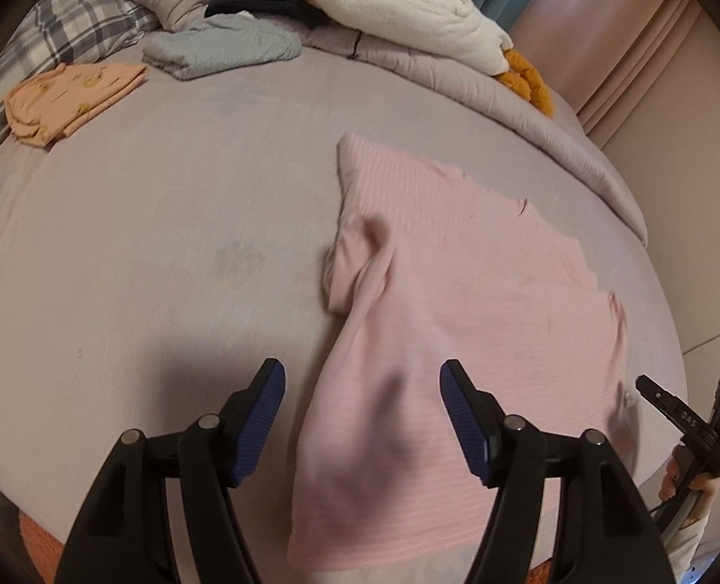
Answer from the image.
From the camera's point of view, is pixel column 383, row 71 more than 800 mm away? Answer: nope
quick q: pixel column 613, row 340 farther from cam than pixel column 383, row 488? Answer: yep
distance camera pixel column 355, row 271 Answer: about 185 mm
